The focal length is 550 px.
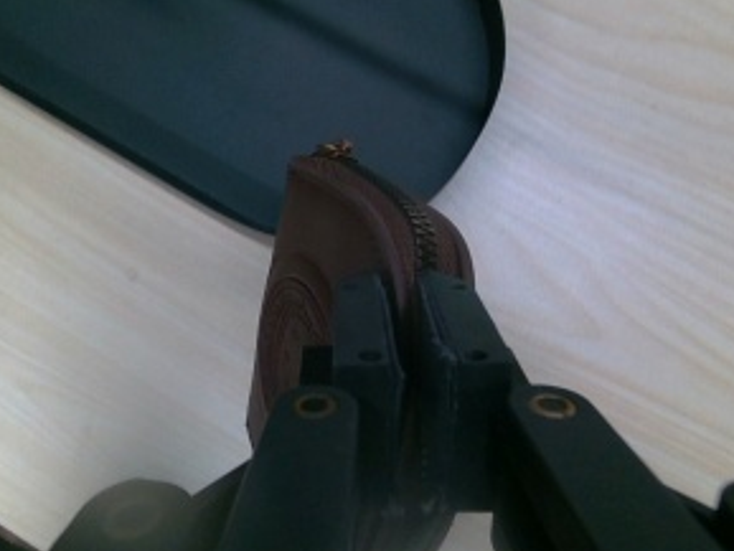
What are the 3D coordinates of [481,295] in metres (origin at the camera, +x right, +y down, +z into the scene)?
(0.052, 0.009, 0.256)

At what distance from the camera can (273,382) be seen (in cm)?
16.5

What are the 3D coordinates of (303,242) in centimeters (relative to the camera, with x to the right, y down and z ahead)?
(-1.9, -1.0, 16.1)

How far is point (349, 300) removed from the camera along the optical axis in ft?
0.339

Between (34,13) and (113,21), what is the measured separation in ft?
0.134

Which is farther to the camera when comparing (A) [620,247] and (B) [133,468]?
(B) [133,468]

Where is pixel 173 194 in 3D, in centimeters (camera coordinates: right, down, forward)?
(-9.2, -3.9, 26.2)

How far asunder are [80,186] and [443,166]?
0.574ft

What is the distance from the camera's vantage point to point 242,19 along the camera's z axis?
0.830ft

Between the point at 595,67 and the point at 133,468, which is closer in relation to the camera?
the point at 595,67

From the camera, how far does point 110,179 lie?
263 millimetres

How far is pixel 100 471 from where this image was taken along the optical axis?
0.272 metres

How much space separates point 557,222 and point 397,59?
10.2cm

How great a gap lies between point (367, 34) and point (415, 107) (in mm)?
40

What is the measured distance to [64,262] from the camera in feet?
0.877

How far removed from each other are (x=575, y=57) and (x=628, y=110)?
0.109 ft

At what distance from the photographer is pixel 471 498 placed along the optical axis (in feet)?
0.264

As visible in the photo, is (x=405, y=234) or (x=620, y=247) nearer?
(x=405, y=234)

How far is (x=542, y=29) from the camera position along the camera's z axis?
24.8 centimetres

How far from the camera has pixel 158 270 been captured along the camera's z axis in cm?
26.4

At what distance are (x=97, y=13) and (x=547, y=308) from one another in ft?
0.828

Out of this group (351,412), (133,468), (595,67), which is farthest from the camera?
(133,468)

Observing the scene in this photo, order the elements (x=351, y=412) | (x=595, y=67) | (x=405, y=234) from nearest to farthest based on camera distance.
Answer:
(x=351, y=412) → (x=405, y=234) → (x=595, y=67)
